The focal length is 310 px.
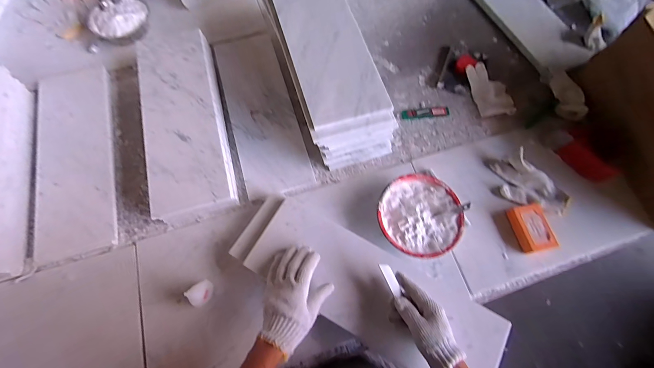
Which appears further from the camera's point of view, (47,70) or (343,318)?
(47,70)

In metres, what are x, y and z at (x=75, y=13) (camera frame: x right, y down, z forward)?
(-0.697, -0.473, 0.849)

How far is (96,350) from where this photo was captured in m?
0.551

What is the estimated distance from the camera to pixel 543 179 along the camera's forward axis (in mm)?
641

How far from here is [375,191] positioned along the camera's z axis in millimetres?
629

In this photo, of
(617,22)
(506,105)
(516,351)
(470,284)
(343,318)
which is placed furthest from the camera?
(516,351)

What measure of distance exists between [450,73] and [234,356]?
81.3 centimetres

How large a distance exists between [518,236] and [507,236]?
20 millimetres

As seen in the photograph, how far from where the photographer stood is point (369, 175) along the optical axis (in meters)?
0.694

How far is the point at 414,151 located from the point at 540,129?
10.99 inches

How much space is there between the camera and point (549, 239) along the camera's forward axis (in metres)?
0.601

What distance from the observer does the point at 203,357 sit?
54.4 cm

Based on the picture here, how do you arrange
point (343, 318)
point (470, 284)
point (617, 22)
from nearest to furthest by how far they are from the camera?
point (343, 318)
point (470, 284)
point (617, 22)

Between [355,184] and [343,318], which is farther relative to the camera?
[355,184]

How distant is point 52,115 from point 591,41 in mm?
1355

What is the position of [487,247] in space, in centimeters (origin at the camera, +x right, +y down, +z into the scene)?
(32.4, 12.8, 61.8)

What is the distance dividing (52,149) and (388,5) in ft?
3.046

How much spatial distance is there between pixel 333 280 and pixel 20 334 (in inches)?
22.94

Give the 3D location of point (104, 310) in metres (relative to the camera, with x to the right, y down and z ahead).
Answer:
(-0.419, 0.238, 0.577)

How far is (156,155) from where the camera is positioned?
62.2 centimetres

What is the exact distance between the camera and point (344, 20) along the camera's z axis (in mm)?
640

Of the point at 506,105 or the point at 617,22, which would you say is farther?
the point at 617,22

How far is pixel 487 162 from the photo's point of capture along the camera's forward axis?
0.688 m
